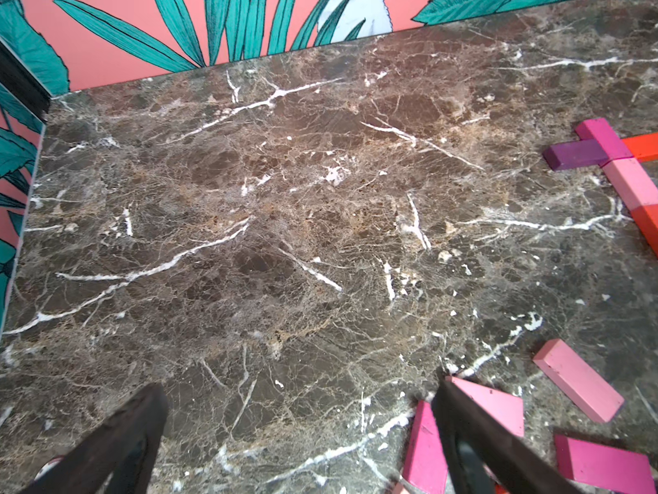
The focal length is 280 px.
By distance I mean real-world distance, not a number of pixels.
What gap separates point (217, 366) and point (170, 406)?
0.052 meters

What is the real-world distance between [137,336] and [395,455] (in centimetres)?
27.1

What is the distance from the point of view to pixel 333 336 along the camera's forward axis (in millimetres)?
288

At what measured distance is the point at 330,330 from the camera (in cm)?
29.0

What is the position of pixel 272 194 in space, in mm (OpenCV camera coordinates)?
(-73, -63, 347)

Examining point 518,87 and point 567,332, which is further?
point 518,87

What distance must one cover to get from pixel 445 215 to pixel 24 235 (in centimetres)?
51.9

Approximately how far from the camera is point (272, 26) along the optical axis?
441mm

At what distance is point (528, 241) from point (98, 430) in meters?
0.401

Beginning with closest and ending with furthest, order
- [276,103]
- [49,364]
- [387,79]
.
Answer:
[49,364]
[276,103]
[387,79]

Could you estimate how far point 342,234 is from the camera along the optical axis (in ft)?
1.090

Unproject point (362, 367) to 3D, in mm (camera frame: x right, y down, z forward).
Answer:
(31, 110, 280)

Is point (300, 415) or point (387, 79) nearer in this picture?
point (300, 415)

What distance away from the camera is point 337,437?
0.841ft

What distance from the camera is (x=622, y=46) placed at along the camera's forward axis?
0.486 meters

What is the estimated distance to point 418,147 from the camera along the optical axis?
388mm

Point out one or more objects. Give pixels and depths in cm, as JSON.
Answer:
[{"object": "dark purple block", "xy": [576, 155], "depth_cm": 37.9}]

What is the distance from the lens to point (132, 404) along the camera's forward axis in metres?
0.076
